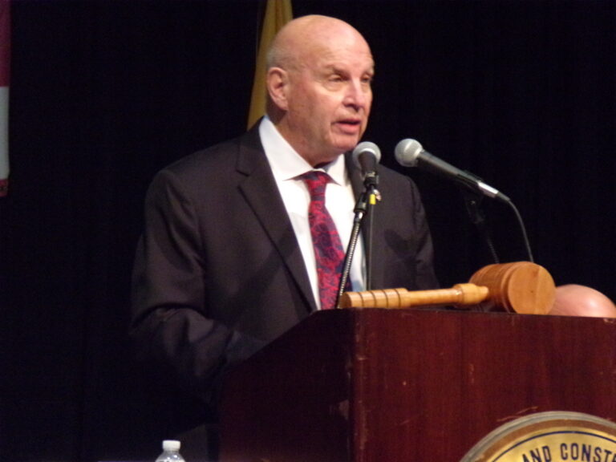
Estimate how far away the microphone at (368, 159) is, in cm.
949.0
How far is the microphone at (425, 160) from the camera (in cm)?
950.0
